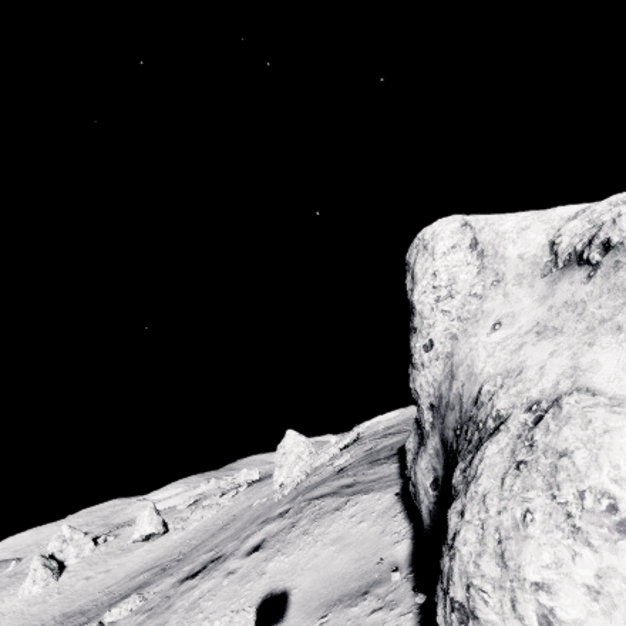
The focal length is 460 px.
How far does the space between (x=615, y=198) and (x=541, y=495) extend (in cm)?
159

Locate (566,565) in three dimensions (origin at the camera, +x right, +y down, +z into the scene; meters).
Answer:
(0.65, 0.66, 1.24)

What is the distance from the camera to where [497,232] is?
273 centimetres

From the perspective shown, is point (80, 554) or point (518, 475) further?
point (80, 554)

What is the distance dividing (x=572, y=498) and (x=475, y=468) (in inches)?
17.2

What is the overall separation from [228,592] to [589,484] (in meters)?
5.91

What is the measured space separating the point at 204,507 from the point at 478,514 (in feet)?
130

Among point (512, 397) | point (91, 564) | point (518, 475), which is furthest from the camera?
point (91, 564)

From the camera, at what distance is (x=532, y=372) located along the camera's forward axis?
184 centimetres

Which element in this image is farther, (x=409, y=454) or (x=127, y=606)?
(x=127, y=606)

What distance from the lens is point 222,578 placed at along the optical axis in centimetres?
634

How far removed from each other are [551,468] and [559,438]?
93 mm

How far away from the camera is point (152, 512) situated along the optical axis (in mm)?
7184

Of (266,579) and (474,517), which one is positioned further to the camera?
(266,579)

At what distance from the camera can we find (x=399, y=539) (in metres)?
4.81

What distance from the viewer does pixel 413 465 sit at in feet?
10.2

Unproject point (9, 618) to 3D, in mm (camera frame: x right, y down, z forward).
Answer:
(-21480, 21590, 29158)

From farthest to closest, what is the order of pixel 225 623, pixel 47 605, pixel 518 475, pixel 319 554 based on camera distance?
pixel 47 605 → pixel 319 554 → pixel 225 623 → pixel 518 475

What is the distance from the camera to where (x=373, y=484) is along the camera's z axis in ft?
23.6

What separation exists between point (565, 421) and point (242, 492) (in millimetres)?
40175

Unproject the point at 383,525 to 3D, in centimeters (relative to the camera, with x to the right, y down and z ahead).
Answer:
(77, 246, 526)

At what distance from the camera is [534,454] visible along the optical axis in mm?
1488

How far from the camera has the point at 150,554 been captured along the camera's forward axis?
3243cm
